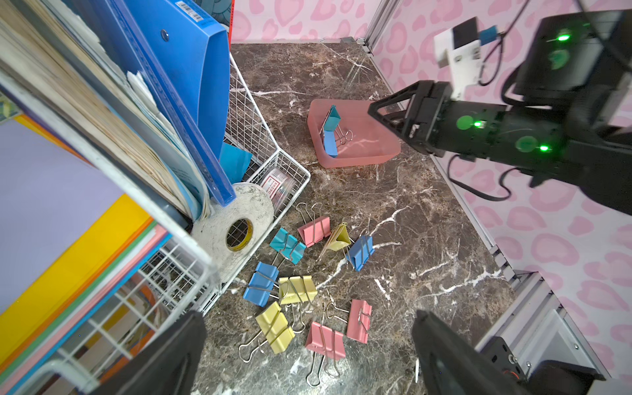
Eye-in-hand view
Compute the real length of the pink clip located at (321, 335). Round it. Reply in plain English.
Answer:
2 in.
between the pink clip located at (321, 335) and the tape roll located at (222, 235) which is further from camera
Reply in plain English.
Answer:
The pink clip is more distant.
